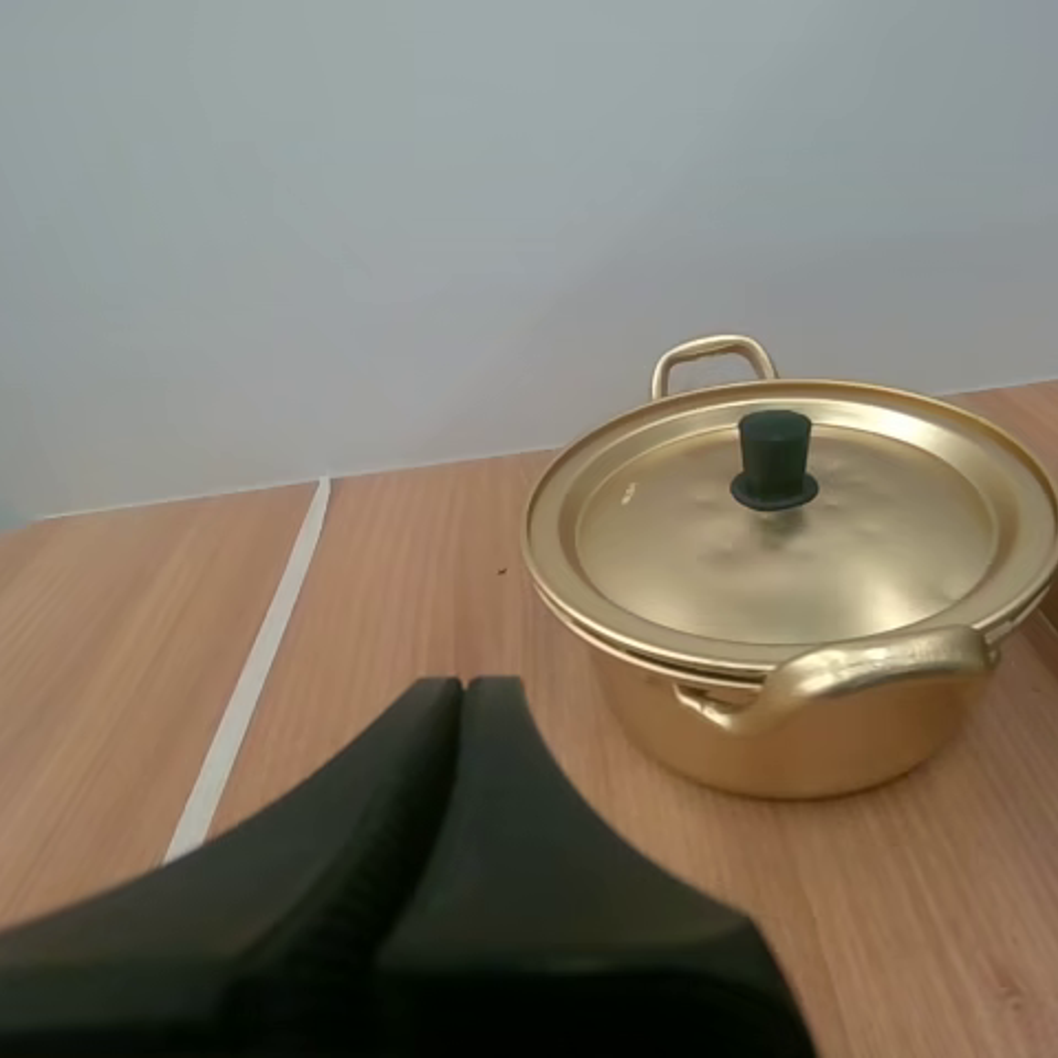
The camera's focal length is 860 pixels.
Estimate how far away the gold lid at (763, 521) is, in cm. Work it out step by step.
Actual size ≈ 16.6 cm
Endpoints: (560, 456), (1033, 607)
Size in pixels = √((1033 − 560)² + (607 − 456)²) = 497 px
Depth = focal length × actual size ÷ size in pixels = 860 × 16.6 ÷ 497 = 28.7 cm
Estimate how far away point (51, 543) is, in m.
0.48
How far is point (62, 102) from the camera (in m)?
0.39
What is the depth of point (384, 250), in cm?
43.2
